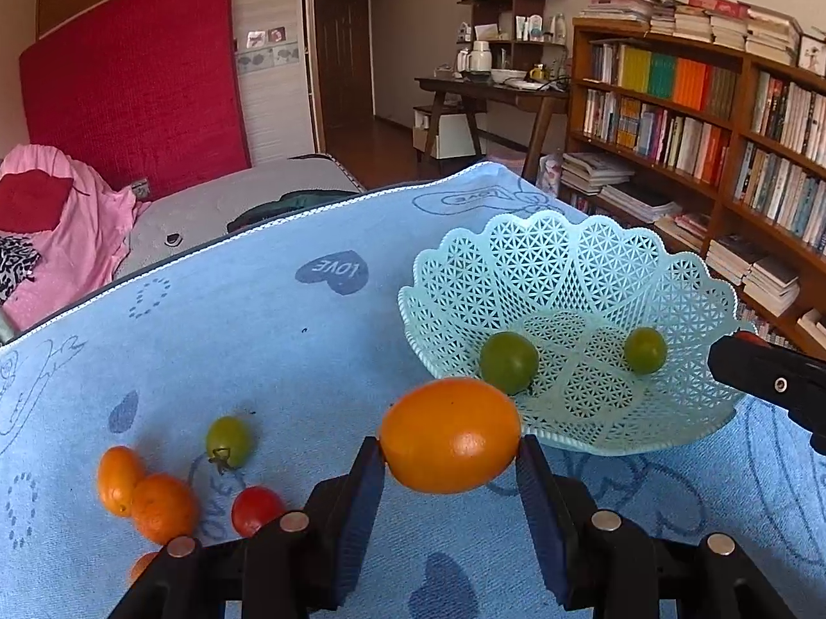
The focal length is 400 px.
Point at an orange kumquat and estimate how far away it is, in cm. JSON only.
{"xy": [450, 435], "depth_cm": 10.5}
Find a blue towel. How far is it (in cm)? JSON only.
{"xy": [261, 332], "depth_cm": 27.6}
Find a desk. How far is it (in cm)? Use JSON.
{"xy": [492, 95], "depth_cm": 156.8}
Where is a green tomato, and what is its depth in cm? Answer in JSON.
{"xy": [229, 440], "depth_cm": 18.4}
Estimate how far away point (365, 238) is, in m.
0.380
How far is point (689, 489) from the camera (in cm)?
17.7
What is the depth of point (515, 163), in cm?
190.0
